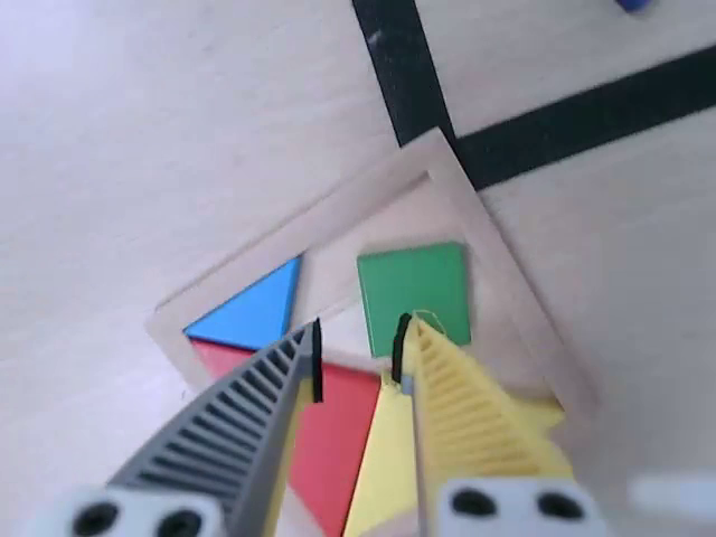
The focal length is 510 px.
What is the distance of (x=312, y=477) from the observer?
199mm

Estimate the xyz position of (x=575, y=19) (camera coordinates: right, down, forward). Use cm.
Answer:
(7.3, -7.7, 16.2)

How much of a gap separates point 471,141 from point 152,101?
0.350 ft

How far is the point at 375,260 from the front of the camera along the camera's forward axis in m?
0.174

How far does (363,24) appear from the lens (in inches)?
6.34

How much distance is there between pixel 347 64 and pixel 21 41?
0.348 feet

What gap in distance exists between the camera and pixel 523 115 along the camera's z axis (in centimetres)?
16.9

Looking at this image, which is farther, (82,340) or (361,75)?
(82,340)

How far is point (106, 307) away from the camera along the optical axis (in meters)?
0.187

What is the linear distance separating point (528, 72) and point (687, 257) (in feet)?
0.290

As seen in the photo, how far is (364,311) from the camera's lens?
18.6 centimetres

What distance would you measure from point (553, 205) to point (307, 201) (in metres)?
0.085

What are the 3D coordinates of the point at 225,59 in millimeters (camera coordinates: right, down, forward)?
(-39, -65, 165)

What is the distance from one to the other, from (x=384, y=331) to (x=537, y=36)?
0.109 m

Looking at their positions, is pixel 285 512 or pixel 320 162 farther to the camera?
pixel 285 512

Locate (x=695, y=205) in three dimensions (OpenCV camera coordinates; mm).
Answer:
(122, -20, 178)

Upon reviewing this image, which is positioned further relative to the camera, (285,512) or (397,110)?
(285,512)

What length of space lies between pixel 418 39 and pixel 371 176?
4.5 centimetres

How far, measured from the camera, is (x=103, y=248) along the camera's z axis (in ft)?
0.595

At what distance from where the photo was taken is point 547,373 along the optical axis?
0.630 feet

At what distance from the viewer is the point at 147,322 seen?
7.38 inches
